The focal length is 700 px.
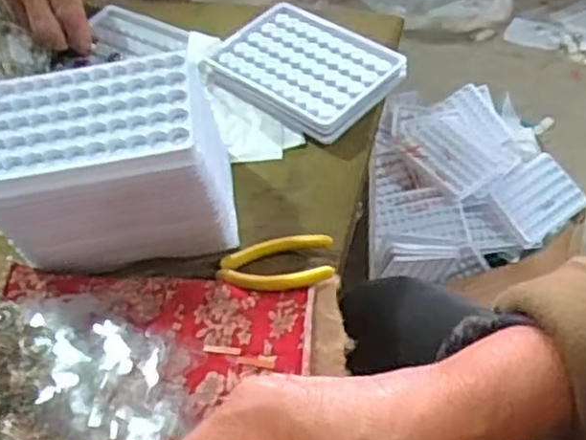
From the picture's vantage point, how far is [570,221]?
93.7 centimetres

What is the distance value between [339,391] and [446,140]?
2.446 feet

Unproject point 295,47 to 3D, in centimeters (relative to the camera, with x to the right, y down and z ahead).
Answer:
(0.2, -13.4, 54.2)

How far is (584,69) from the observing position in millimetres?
1588

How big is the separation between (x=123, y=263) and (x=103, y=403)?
9.7cm

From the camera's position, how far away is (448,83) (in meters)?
1.608

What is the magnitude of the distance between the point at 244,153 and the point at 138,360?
17.6cm

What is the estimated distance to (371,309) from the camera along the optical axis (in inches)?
18.55

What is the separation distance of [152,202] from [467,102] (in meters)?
0.717

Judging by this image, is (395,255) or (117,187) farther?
(395,255)

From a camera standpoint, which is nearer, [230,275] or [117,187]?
[117,187]

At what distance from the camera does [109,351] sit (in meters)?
0.390

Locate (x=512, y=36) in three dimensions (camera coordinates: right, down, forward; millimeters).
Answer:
(515, -430, 1649)

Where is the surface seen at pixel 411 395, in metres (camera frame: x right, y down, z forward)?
(0.044, 0.066, 0.260)

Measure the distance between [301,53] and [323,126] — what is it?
0.086 metres

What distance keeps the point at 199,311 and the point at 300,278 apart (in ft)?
0.202

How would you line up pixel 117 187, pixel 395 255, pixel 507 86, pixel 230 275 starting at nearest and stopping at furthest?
pixel 117 187 → pixel 230 275 → pixel 395 255 → pixel 507 86

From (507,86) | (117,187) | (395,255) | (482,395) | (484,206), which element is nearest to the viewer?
(482,395)

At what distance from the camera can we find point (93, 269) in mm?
436

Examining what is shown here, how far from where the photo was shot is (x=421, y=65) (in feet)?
5.233

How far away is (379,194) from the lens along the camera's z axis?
0.958 metres

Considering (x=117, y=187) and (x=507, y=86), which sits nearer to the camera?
(x=117, y=187)

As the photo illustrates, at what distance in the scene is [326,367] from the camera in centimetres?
37.6
